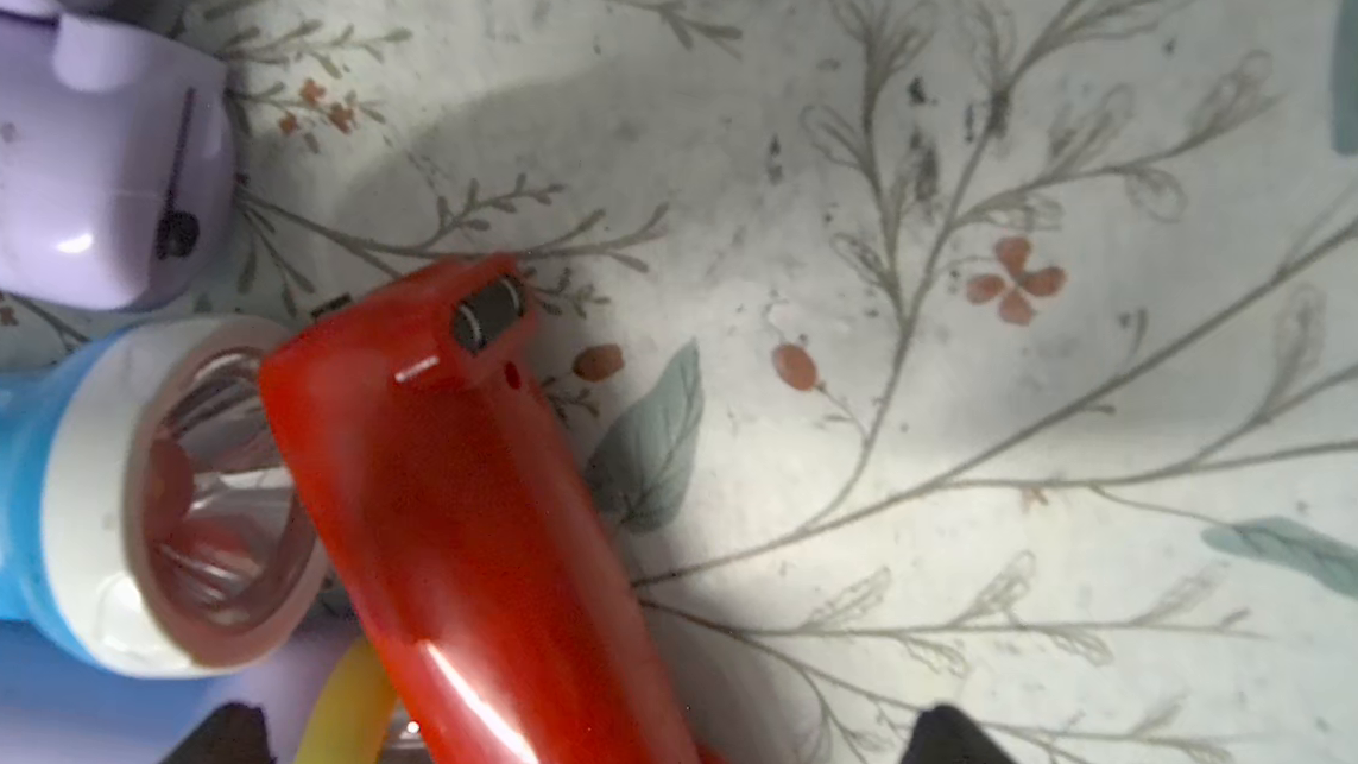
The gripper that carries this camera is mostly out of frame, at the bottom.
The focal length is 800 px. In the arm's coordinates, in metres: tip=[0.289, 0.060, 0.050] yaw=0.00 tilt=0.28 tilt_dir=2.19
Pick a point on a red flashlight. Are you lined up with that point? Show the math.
Red flashlight: at (477, 562)
Going straight down, the gripper lands at: (616, 675)
Error right in the image ≈ -0.018 m
Error up in the image ≈ 0.017 m
Image right, in the arm's axes = (cos(yaw), sin(yaw)) = (cos(0.00), sin(0.00)) = (1.000, 0.000)
Image up, in the arm's axes = (-sin(yaw), cos(yaw)) = (0.000, 1.000)
Move = error right · image right + error up · image up = -0.018 · (1.000, 0.000) + 0.017 · (0.000, 1.000) = (-0.018, 0.017) m
Goal = tip + move = (0.289, 0.060) + (-0.018, 0.017) = (0.271, 0.077) m
Length of the move = √((-0.018)² + 0.017²) = 0.025 m
Lined up (within 0.02 m)? 0.025 ≥ 0.02, so no
